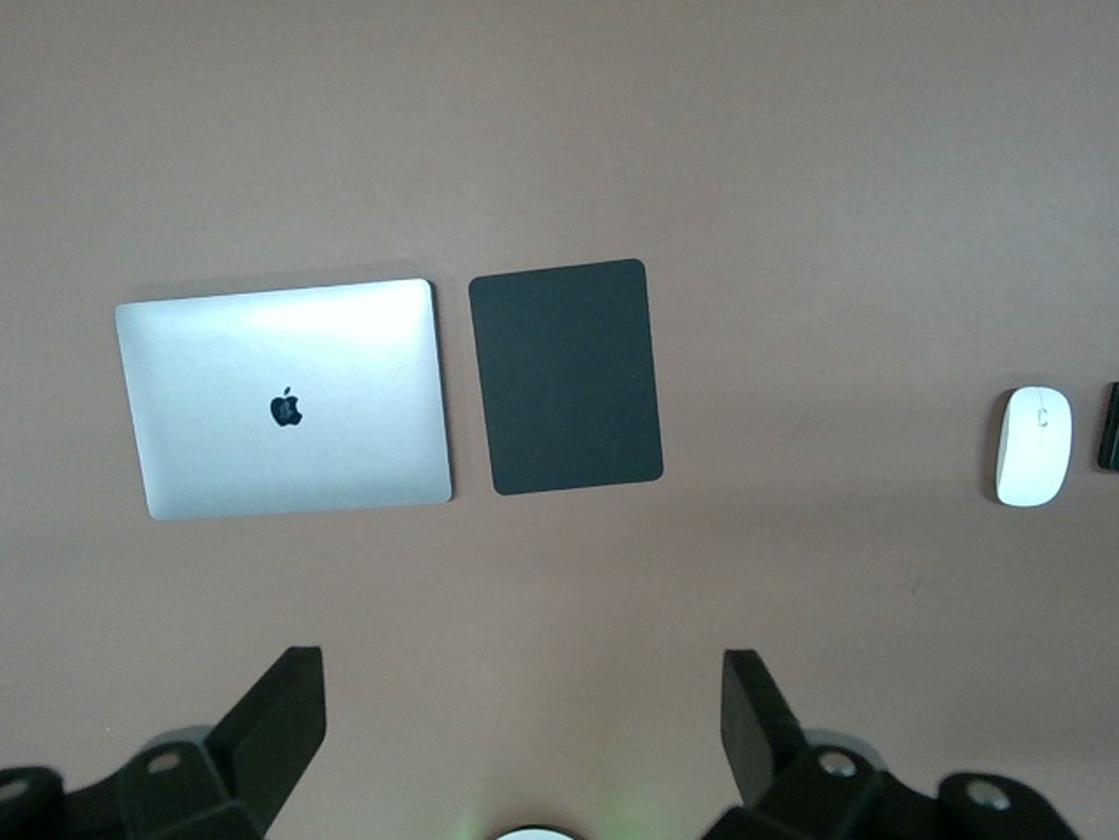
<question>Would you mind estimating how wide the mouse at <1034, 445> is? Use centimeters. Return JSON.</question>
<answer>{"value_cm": 6.3}</answer>
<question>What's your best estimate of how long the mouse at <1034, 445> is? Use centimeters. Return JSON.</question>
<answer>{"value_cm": 11.3}</answer>
